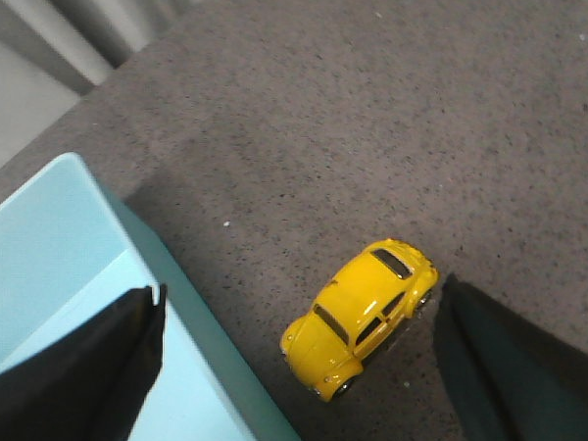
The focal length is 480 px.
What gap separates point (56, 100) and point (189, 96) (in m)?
0.152

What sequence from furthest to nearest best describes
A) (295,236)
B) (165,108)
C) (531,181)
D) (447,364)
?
(165,108) > (295,236) > (531,181) > (447,364)

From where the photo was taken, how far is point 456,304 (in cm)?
10.0

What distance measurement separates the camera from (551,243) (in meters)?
0.288

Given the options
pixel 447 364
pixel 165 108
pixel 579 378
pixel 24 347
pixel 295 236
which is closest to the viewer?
pixel 579 378

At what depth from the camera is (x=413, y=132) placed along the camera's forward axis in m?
0.355

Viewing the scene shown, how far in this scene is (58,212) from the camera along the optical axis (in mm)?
333

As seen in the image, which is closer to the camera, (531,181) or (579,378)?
(579,378)

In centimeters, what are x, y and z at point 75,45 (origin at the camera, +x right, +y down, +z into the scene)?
(-22.0, -17.7, 48.4)

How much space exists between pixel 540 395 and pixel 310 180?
302mm

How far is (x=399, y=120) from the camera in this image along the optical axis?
36.5 cm

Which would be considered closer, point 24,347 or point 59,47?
point 24,347

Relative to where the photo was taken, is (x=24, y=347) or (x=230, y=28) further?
(x=230, y=28)

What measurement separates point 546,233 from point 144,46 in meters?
0.448

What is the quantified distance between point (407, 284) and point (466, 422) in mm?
189

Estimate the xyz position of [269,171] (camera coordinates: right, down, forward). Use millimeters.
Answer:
(-19, -40, 386)

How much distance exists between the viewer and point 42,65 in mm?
483

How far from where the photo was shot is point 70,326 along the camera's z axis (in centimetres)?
37.8

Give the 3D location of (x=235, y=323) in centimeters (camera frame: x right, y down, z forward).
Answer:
(-4.0, 7.1, 33.6)

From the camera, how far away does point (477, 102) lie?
347 mm

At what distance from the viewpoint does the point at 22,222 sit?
32.3 centimetres

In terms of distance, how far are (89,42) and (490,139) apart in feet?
1.348

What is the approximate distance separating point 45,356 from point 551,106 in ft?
1.124
